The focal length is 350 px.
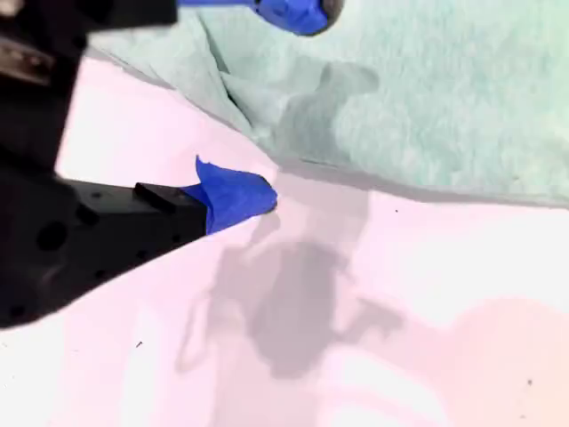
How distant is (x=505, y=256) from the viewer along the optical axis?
0.10 meters

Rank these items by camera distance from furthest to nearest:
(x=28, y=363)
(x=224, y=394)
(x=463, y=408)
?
1. (x=28, y=363)
2. (x=224, y=394)
3. (x=463, y=408)

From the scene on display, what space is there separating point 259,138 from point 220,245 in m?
0.05

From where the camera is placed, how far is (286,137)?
0.14 m

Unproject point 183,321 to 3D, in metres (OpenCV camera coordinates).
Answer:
(-0.045, 0.045, 0.153)

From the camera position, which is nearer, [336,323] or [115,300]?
[336,323]

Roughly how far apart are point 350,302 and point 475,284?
4.0 cm

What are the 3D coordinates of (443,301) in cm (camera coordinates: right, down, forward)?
(4.9, 2.6, 10.8)

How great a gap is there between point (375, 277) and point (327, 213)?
2.9 cm

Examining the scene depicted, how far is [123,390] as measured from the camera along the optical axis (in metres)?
0.17

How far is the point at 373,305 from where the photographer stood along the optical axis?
0.12 metres

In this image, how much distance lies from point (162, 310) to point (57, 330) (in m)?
0.09

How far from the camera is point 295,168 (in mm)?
144

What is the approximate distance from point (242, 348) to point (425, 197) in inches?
3.55

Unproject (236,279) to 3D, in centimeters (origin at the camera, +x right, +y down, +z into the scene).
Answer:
(-2.1, 2.5, 14.5)

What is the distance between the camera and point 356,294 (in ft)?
0.40

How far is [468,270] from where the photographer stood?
107 mm

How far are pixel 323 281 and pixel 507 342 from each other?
0.06m

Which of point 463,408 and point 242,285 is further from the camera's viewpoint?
point 242,285

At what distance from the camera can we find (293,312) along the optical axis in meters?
0.13

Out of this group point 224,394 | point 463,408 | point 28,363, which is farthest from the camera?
point 28,363

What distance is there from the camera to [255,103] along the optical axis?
0.497 ft

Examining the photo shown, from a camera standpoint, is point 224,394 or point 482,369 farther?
point 224,394
